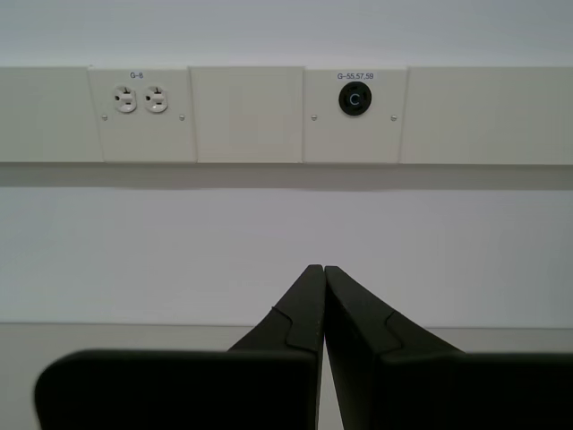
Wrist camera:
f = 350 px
How far away from the viewer does the spot at (84, 41) sit? In cm, please. A rough figure will do.

43

Tell me how far into the scene the spot at (47, 319) sits, measured from the camera. In cm, please. A rough figure will do.

59

how far is it the spot at (16, 136) to the spot at (47, 319)
In cm, please. A rough figure will do.

33

